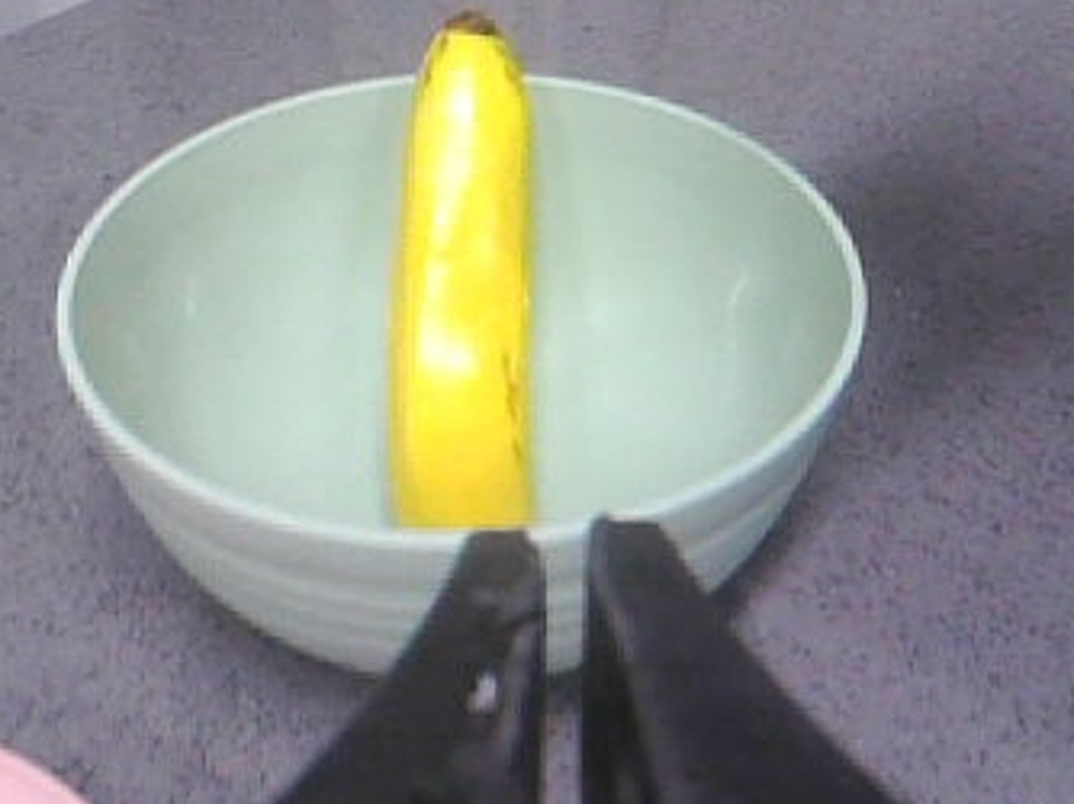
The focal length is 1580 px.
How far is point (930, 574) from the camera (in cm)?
44.1
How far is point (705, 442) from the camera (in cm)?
43.3
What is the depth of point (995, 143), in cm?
63.8
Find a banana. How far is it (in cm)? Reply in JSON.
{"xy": [461, 297], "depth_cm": 43.0}
